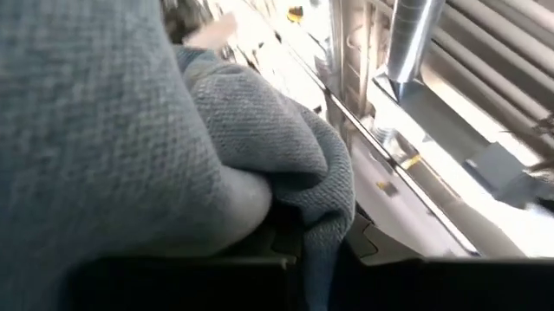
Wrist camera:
The camera sees the spot at (x=301, y=131) at a depth of 7 centimetres.
The camera sees the spot at (x=377, y=235) at a depth of 7 centimetres.
The camera sees the spot at (x=348, y=229) at a depth of 7 centimetres.
